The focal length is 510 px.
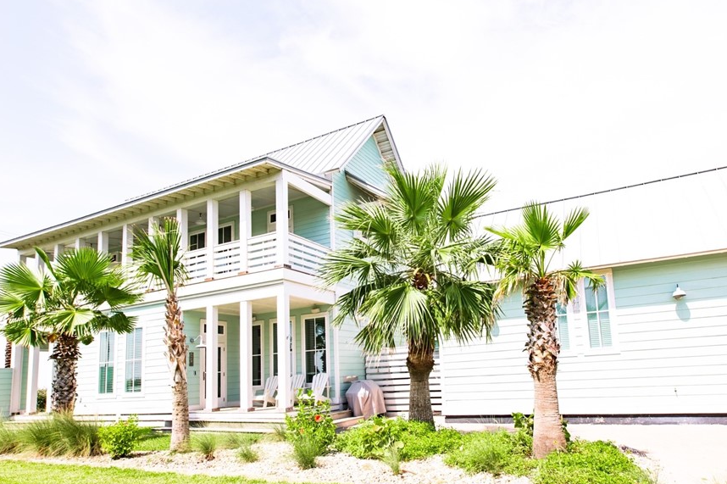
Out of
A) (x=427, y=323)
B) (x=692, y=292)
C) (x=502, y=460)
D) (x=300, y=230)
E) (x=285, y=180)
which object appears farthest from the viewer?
(x=300, y=230)

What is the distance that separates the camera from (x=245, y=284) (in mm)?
13448

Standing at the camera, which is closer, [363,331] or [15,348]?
[363,331]

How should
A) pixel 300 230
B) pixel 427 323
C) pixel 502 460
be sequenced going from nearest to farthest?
1. pixel 502 460
2. pixel 427 323
3. pixel 300 230

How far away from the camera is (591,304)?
1174cm

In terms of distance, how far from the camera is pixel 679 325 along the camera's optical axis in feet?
35.3

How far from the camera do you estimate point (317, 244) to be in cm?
1449

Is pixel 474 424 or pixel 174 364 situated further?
pixel 474 424

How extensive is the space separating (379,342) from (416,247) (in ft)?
5.90

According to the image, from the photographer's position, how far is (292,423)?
30.3 feet

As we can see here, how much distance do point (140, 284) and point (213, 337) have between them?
3.70 meters

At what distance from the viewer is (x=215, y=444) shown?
925 centimetres

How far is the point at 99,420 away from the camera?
37.3 ft

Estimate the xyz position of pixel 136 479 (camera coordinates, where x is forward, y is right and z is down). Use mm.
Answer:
(7409, -3280, 3441)

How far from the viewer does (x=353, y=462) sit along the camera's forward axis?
798 centimetres

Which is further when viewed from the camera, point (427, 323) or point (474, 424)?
point (474, 424)

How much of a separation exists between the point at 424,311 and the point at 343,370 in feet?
22.1

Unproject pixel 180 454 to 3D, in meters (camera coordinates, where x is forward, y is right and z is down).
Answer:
(9.31, -3.32, 3.88)

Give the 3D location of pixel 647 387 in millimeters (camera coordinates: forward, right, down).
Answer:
(10874, 6146, 3153)

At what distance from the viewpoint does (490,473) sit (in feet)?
21.6

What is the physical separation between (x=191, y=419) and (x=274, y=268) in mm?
4457

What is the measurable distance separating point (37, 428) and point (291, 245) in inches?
271

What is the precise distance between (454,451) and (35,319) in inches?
429
